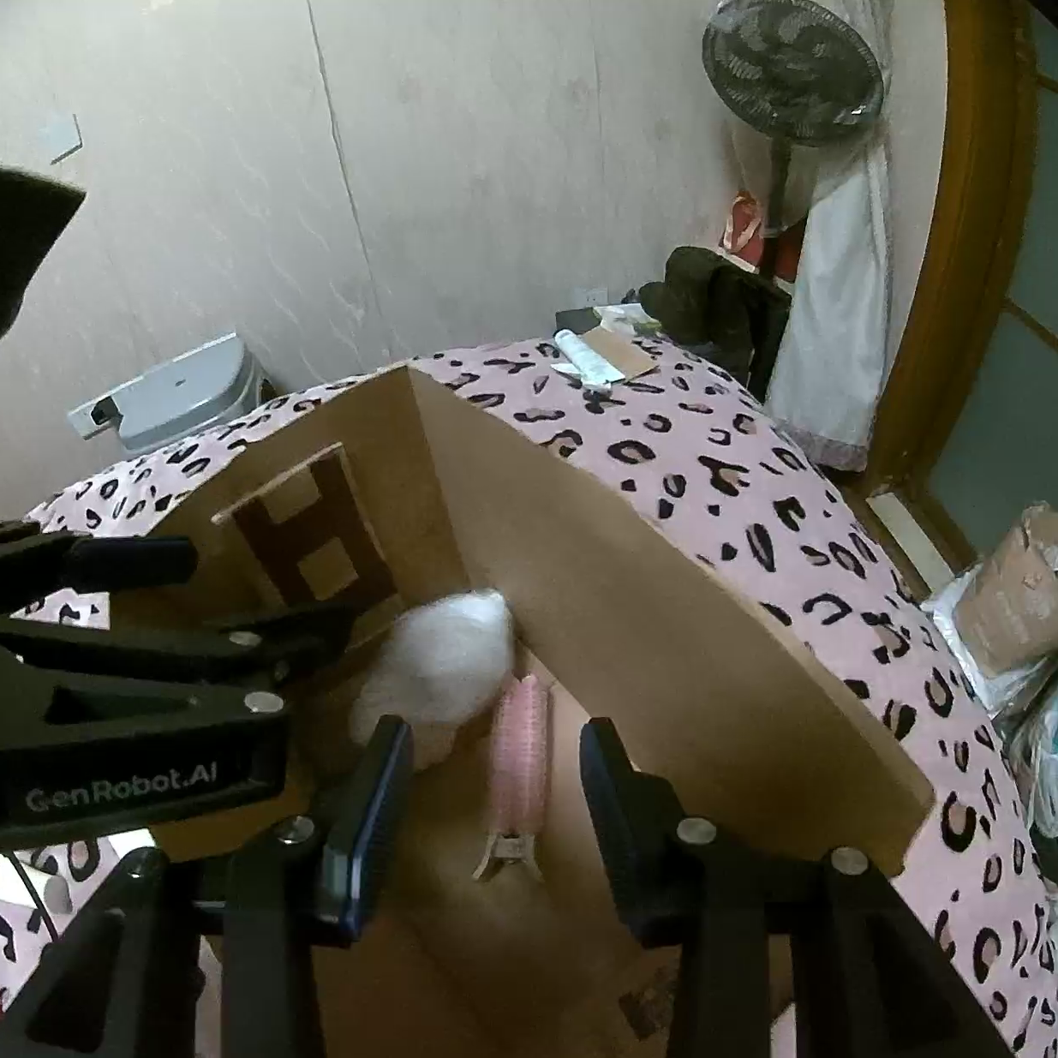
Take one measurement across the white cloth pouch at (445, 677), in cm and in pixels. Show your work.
Actual size ≈ 5.9 cm
Edges: (382, 643), (493, 704)
Size in pixels = √((493 − 382)² + (704 − 643)²) = 127 px
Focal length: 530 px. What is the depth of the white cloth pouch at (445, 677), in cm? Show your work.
Distance = focal length × actual size / size in pixels = 530 × 5.9 / 127 = 24.6 cm
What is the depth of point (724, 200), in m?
0.919
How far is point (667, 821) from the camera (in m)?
0.081
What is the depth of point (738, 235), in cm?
93.1
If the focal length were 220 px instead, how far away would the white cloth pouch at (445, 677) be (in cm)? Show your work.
Distance = focal length × actual size / size in pixels = 220 × 5.9 / 127 = 10.2 cm
